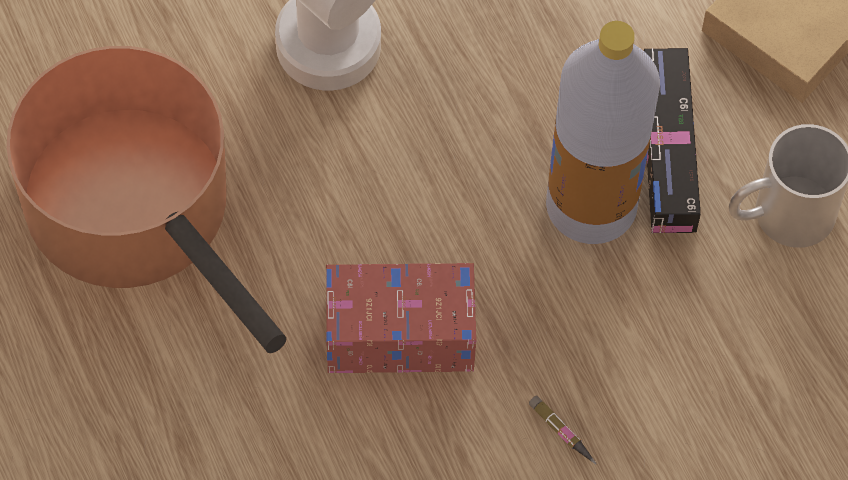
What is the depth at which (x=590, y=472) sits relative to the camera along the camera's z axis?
2.564m

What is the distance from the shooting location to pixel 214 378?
260.0 cm

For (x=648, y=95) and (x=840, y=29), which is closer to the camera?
(x=648, y=95)

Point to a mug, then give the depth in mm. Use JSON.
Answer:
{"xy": [798, 187], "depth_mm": 2697}

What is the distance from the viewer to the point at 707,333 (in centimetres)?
262.9

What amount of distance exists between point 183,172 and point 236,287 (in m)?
0.234

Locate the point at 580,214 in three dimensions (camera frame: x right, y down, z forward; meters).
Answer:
(0.146, -0.024, 2.622)

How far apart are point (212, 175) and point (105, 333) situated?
0.187m

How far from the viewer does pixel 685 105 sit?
2694 mm

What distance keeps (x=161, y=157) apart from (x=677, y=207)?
497 mm

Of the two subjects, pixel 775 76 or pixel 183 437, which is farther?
pixel 775 76

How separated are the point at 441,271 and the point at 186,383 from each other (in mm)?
259

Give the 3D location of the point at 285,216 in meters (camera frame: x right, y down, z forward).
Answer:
(-0.132, -0.022, 2.678)

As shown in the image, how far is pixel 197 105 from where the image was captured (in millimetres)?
2656

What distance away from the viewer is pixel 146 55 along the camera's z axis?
8.632ft

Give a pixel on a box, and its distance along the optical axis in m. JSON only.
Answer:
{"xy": [400, 318], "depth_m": 2.553}

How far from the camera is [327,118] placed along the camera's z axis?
2.727 metres

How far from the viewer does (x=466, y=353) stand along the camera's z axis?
2571mm
